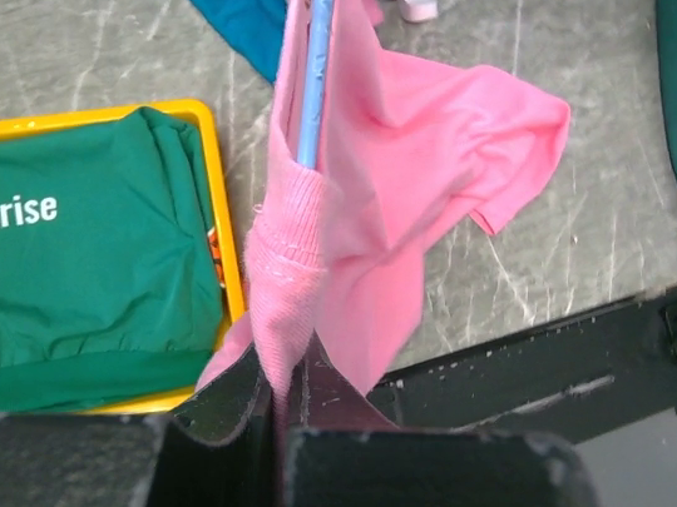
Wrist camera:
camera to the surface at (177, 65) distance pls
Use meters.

0.463

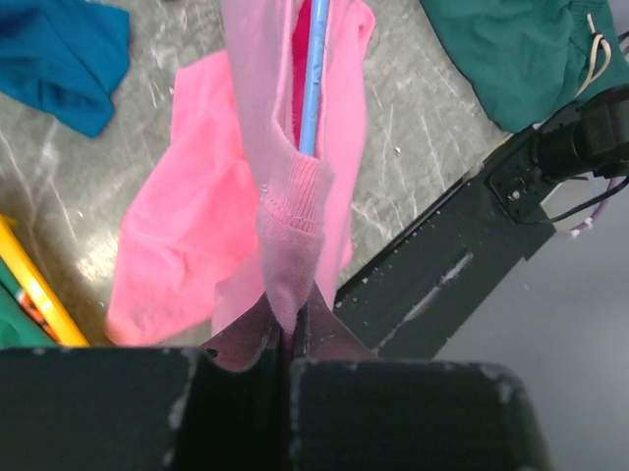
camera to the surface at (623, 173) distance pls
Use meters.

0.386

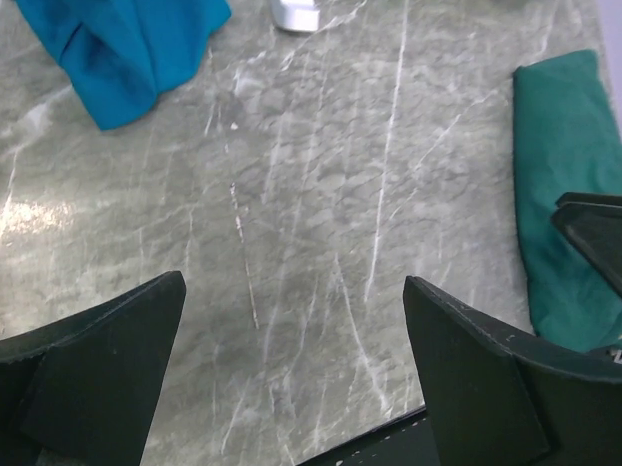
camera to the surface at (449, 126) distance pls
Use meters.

0.398

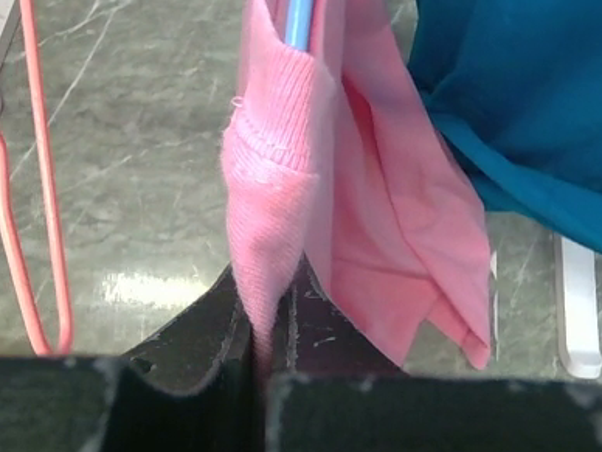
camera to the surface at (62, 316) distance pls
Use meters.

0.526

